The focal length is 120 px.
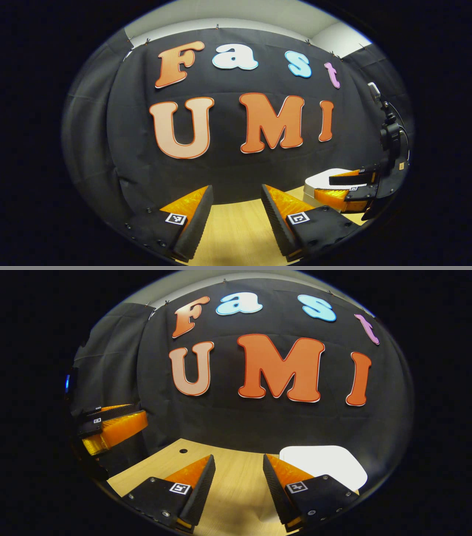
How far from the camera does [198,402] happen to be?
1.943 ft

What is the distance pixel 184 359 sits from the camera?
0.519 meters

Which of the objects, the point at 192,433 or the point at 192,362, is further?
the point at 192,433

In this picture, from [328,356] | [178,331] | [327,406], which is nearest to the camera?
[328,356]

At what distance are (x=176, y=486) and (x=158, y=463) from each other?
60.9 cm

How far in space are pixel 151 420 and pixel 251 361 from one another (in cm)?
69.0

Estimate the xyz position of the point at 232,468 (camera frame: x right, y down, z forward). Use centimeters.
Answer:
(-2.1, 34.2, 50.4)

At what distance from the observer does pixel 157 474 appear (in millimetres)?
364

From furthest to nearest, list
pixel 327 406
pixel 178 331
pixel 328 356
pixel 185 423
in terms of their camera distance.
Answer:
pixel 185 423
pixel 178 331
pixel 327 406
pixel 328 356

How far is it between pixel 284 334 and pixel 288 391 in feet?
0.859

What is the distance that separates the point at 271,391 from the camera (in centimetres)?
46.0

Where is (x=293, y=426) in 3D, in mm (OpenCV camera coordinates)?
(262, 104, 491)

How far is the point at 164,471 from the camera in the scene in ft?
1.344

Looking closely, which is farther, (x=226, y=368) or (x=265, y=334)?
(x=226, y=368)

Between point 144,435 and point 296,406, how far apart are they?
877mm

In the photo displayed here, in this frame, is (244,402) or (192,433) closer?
(244,402)

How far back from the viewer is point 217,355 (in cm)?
46.2

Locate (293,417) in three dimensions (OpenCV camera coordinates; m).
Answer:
(0.248, 0.056, 0.476)

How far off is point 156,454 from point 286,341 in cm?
91.7

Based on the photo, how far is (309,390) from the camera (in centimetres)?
40.6

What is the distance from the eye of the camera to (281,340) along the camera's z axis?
0.361 metres

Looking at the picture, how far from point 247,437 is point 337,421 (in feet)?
1.562

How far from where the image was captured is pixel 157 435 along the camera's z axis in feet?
2.052
